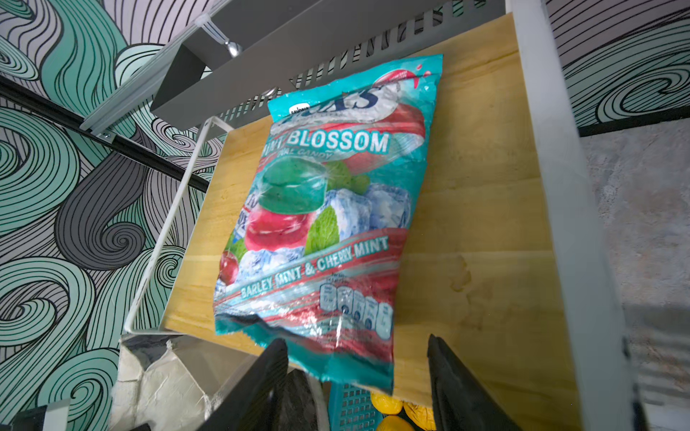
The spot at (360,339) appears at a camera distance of 96 mm.
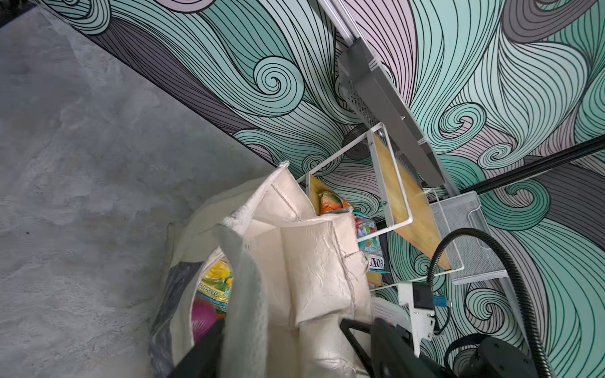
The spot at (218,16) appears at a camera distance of 470 mm.
